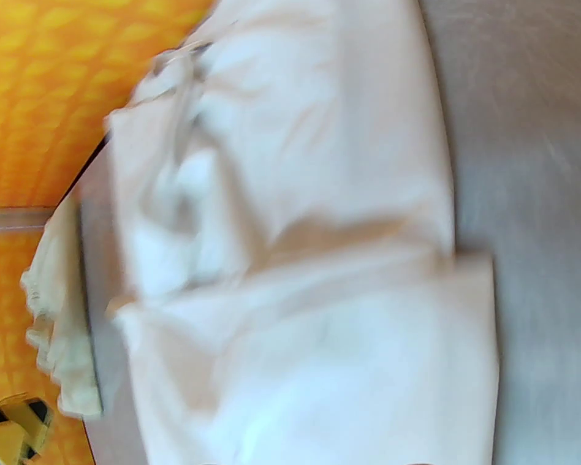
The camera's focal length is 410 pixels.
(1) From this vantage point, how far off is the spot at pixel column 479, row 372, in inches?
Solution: 5.5 in
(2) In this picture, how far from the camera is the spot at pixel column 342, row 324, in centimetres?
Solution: 18.5 cm
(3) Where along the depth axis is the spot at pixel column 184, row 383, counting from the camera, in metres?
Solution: 0.294 m
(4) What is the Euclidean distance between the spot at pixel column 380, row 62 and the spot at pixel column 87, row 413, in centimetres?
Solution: 60.6 cm
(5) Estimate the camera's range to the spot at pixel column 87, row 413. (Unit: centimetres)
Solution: 52.2 cm
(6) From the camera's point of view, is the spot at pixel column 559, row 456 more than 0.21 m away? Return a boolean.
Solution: False
